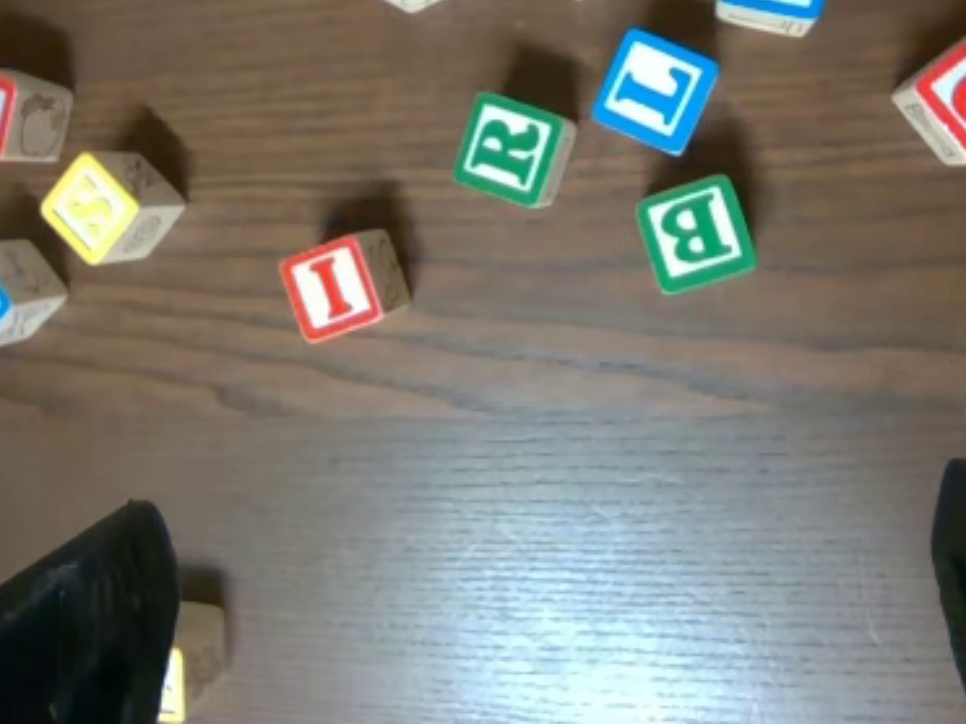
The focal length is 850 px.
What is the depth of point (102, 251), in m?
0.299
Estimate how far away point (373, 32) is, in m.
0.303
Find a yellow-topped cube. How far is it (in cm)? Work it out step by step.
Location: (110, 207)
Opposite edges: (70, 166), (151, 247)
Size in pixels = √((151 − 70)² + (247 − 166)²) = 115 px
Real size ≈ 4.0 cm
Depth = focal length × real size ÷ size in pixels = 850 × 4.0 ÷ 115 = 29.6 cm
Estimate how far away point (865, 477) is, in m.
0.282
